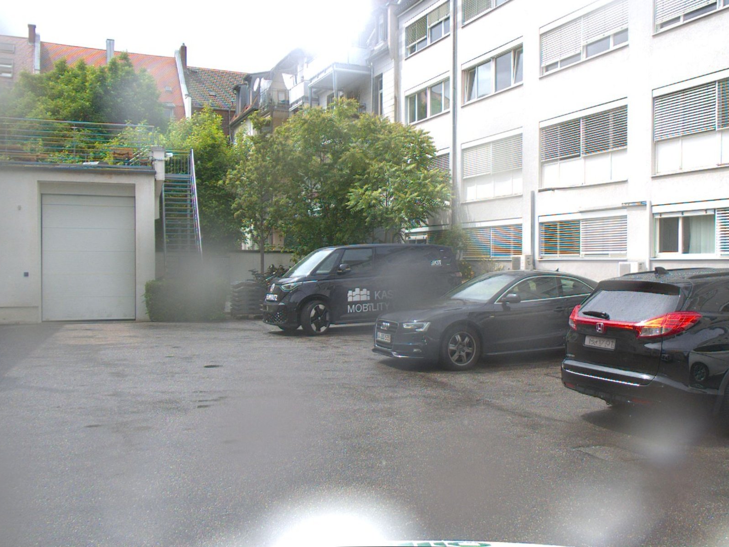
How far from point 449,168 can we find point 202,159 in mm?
10790

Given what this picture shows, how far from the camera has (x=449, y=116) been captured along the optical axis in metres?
30.8

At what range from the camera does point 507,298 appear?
11.0m

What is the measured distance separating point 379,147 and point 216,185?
7654 millimetres

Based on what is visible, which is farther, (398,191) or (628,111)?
(398,191)

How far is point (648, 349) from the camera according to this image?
6461 millimetres

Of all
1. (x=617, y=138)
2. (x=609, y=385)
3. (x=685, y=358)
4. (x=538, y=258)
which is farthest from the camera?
(x=538, y=258)

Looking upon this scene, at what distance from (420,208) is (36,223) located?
53.3 feet

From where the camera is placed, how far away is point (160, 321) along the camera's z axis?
746 inches

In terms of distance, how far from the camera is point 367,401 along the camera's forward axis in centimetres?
830

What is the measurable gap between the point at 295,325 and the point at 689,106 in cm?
1186

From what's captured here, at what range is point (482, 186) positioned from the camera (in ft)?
94.2

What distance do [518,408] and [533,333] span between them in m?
3.29

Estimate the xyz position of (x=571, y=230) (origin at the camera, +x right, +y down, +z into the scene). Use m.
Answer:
(7.56, -1.49, 26.64)

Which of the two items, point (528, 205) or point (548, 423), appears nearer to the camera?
point (548, 423)

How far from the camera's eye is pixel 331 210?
29.0m

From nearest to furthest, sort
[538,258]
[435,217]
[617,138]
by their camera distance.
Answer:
[617,138], [538,258], [435,217]

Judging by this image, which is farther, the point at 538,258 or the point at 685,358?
the point at 538,258

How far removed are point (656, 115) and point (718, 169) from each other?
276cm

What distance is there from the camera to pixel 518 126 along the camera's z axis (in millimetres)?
26186

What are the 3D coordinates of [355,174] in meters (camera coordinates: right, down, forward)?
(-0.34, -3.65, 28.48)

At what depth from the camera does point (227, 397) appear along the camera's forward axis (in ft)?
27.8

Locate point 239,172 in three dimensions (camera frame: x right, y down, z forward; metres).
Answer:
(-4.60, -3.55, 27.28)
